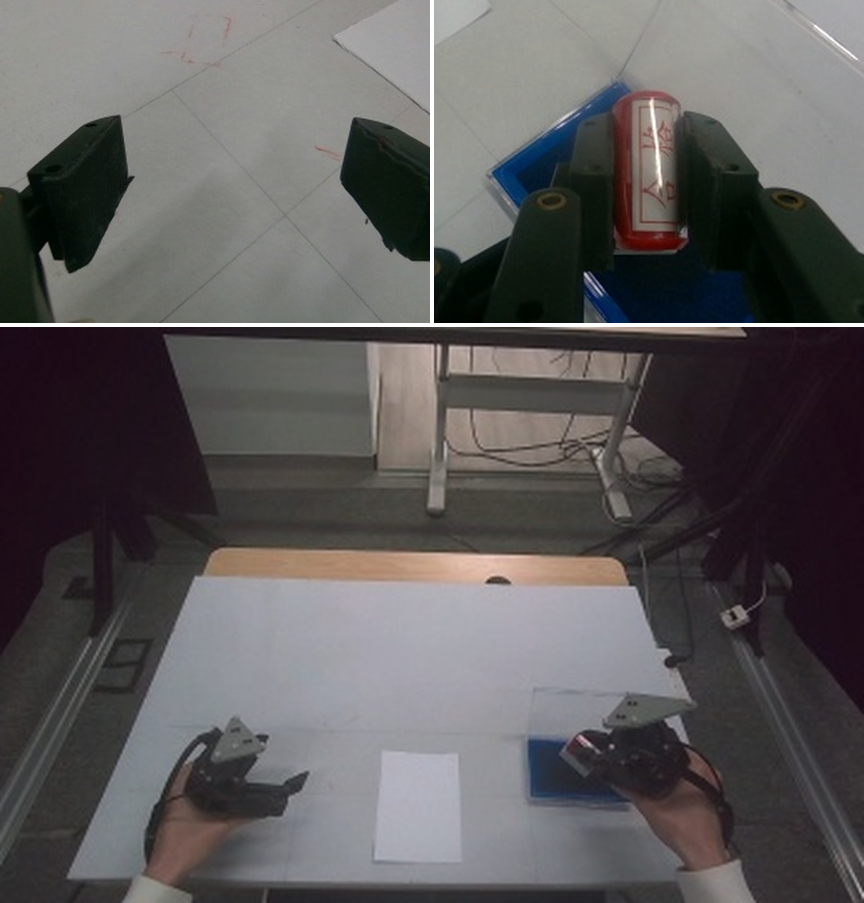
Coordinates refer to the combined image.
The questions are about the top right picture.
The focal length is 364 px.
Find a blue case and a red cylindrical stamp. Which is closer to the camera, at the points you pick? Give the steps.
Blue case: at (538, 173), depth ≈ 17.6 cm
Red cylindrical stamp: at (649, 173), depth ≈ 8.8 cm
Comparison: 8.8 < 17.6
Closer: red cylindrical stamp
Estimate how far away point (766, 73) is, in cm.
22.8
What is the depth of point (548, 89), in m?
0.212
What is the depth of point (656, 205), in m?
0.085
